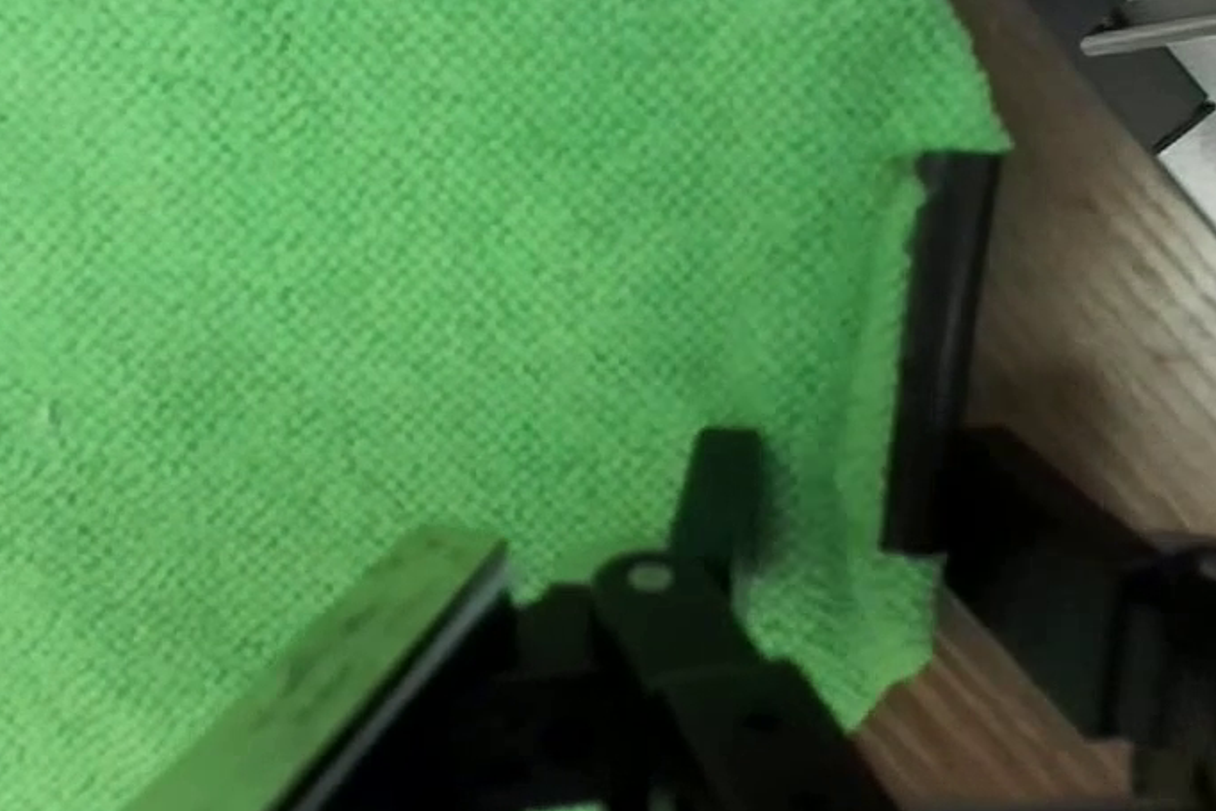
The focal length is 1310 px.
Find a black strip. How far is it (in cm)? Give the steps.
Pixel: (942, 355)
Edge pixels: (921, 555), (960, 153)
Span in pixels = √((960 − 921)² + (555 − 153)²) = 404 px
Physical span ≈ 4.8 cm
Distance = focal length × physical span / span in pixels = 1310 × 4.8 / 404 = 15.6 cm
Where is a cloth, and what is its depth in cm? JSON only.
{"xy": [220, 177], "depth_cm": 15.5}
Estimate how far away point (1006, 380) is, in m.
0.173
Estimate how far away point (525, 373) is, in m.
0.160
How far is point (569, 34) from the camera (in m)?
0.149
